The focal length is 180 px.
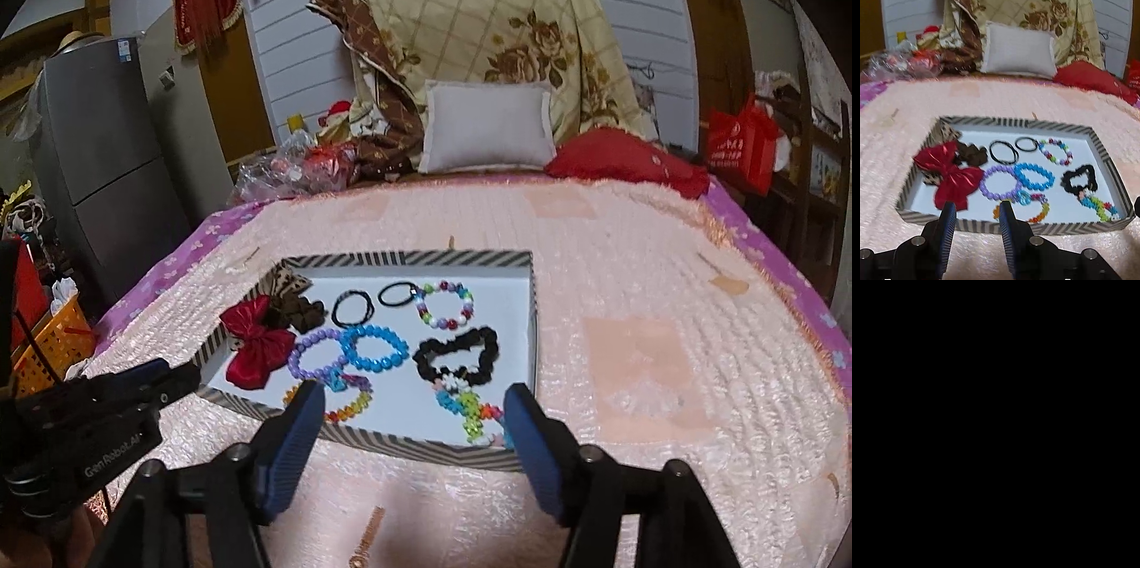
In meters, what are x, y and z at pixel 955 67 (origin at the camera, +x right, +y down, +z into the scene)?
(-0.217, -0.383, 0.871)

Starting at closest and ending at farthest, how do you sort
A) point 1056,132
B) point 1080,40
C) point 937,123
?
point 937,123 < point 1056,132 < point 1080,40

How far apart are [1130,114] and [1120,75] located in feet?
2.857

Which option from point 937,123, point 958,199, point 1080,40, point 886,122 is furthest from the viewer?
point 1080,40

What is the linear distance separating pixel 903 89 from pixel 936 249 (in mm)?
667

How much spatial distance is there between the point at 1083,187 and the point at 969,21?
97.1 cm

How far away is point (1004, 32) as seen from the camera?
36.92 inches

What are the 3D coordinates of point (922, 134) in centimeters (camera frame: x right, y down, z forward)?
(-16.7, -1.4, 37.4)

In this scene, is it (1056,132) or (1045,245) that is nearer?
(1045,245)

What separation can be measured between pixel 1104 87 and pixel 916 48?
0.979 m

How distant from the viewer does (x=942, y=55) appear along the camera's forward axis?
87.9 centimetres

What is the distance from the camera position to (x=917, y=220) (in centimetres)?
19.3

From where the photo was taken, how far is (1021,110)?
0.487m

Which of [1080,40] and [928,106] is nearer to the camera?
[928,106]

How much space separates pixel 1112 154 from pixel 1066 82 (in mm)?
502

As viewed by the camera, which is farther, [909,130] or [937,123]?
[909,130]

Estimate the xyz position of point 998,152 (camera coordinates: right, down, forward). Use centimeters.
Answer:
(-0.3, 2.3, 33.2)

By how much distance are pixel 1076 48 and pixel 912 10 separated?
106.4 cm

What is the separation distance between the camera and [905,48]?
0.842m

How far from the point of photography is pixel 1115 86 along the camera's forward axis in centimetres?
65.3

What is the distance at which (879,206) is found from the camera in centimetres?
21.7

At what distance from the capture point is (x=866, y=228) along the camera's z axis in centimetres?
18.3

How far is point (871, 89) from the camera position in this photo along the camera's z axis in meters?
0.611
